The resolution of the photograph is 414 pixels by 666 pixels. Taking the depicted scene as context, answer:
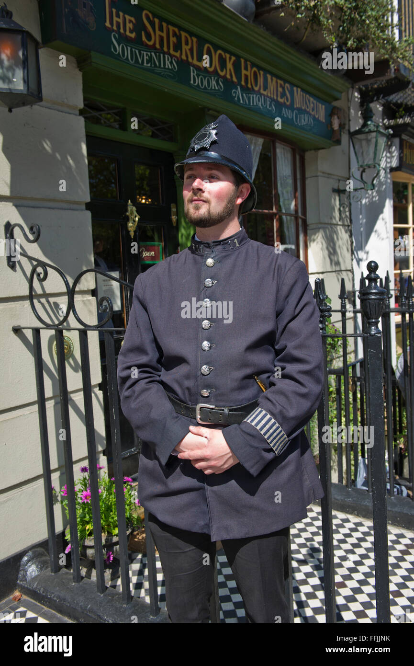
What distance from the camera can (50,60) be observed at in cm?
296

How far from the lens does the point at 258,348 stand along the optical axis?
5.45 ft

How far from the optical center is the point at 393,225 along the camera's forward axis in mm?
7457

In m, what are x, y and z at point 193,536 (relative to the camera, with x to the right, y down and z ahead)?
(-0.04, 0.68, 1.69)

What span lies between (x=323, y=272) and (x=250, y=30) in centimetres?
279

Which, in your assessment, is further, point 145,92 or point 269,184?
point 269,184

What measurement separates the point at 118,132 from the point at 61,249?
1.18 m

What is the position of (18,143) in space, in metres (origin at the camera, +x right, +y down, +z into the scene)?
(-1.02, -1.03, 2.75)

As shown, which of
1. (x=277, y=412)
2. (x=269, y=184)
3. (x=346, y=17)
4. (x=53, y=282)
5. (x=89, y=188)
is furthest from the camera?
(x=269, y=184)

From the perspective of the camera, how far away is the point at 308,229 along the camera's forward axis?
609 cm

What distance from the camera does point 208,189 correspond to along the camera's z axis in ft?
5.63

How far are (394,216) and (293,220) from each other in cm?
291

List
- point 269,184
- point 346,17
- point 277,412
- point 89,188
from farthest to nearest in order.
point 269,184
point 346,17
point 89,188
point 277,412

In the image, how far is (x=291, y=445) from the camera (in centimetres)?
167

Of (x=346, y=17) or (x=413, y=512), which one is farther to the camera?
(x=346, y=17)

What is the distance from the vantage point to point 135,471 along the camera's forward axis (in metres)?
3.83

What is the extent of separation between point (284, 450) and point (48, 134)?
2312 mm

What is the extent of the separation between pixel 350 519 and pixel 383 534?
1778mm

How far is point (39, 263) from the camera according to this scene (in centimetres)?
256

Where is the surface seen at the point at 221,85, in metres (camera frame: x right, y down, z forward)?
(0.12, -2.03, 4.15)

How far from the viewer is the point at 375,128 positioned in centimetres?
593

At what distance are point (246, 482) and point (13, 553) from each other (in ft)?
5.47

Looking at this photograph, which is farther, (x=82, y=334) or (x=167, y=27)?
(x=167, y=27)
